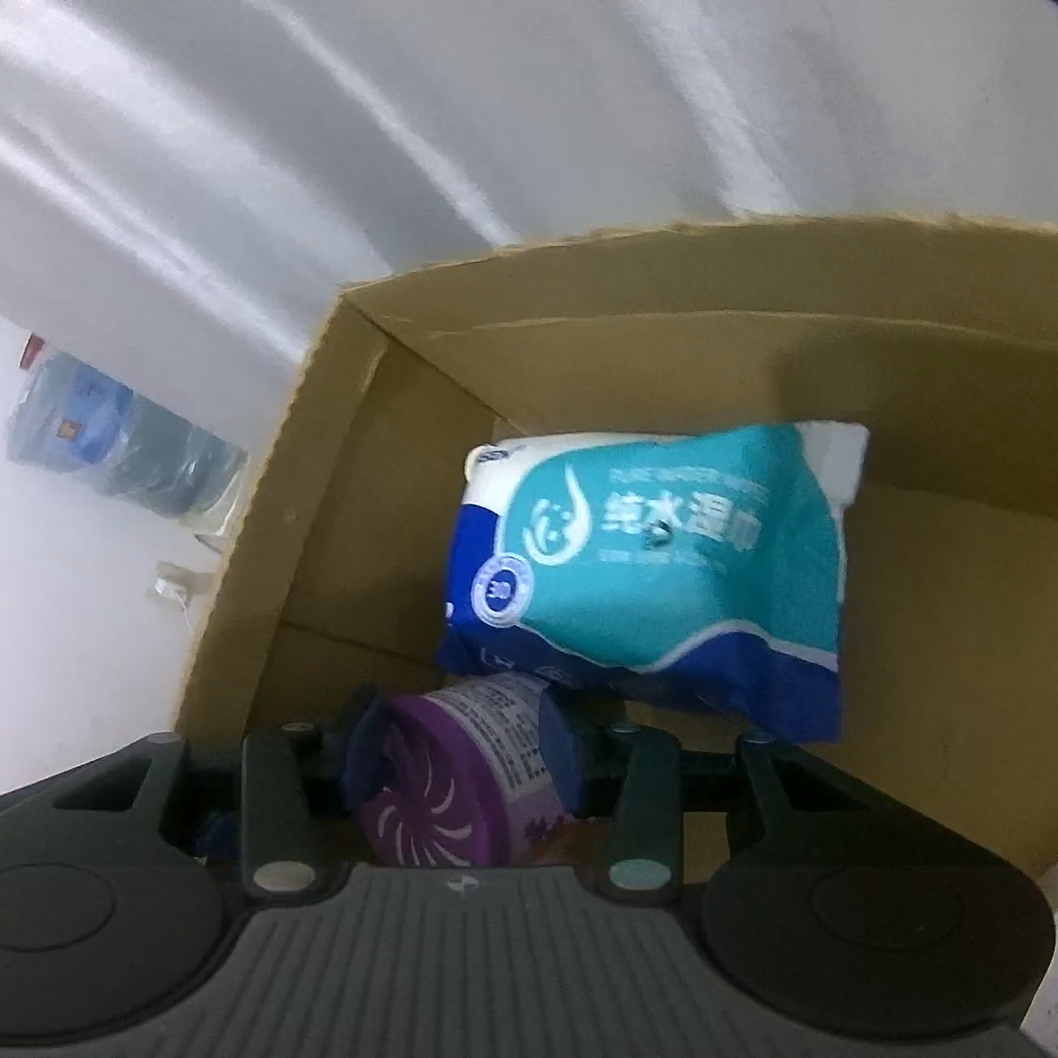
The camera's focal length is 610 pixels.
<question>Which side of the photo is the cardboard box at x=981, y=439 on, right or left?
Options: left | right</question>
<answer>right</answer>
<question>Which direction, left or right, would a camera pan that heads away from the cardboard box at x=981, y=439?
Options: left | right</question>
<answer>left</answer>
